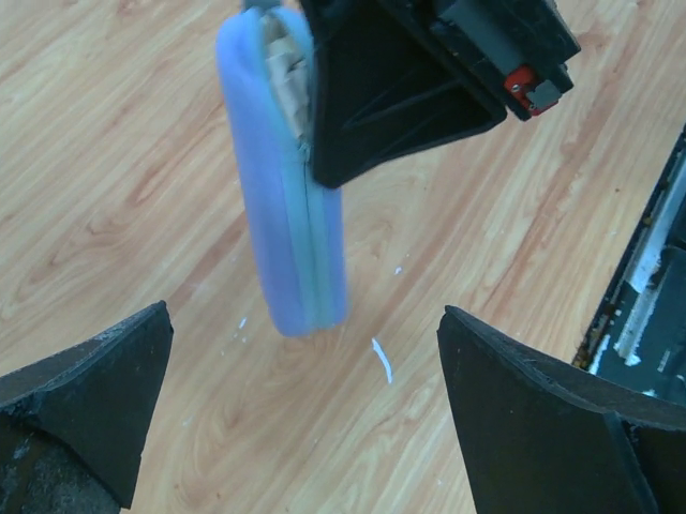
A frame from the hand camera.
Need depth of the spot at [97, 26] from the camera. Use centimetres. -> 48.8
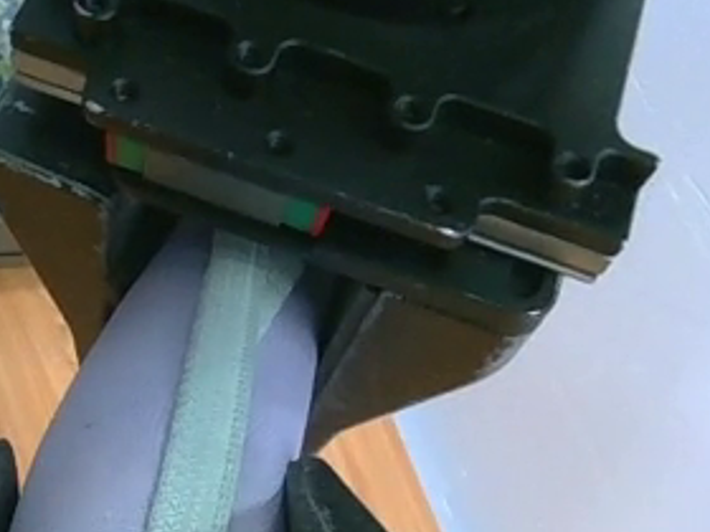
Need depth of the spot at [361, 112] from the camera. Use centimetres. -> 13.7
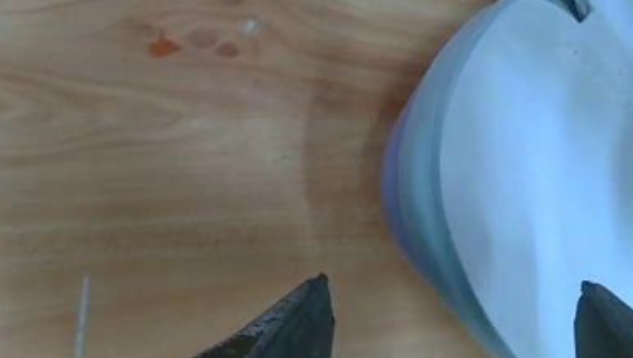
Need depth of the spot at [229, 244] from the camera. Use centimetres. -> 15.4
